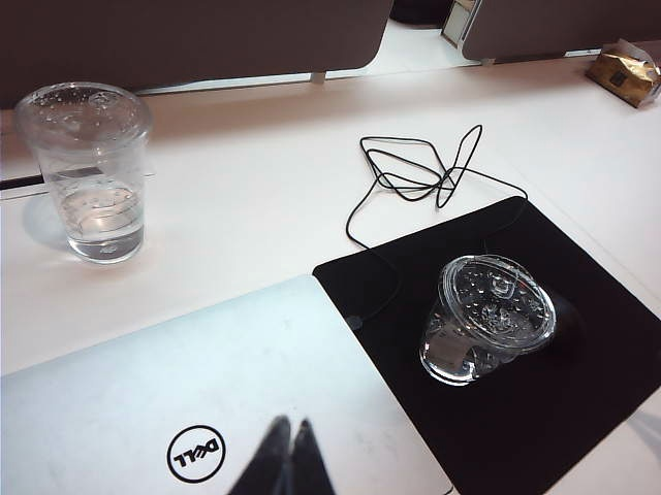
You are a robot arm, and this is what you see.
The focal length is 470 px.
Prompt: lateral delta fingertips to the cup located at (84, 129)
Response: Left: 18.6 cm

Prompt: Sideways move to line up with the laptop located at (159, 409), please.
Response: Left: 12.7 cm

Prompt: How far must the end effector move forward until its tips are level with the laptop located at (159, 409)?
Response: 18.5 cm

Prompt: Looking down the gripper's axis, how far ahead of the tips is the cup located at (84, 129)?
Response: 28.8 cm

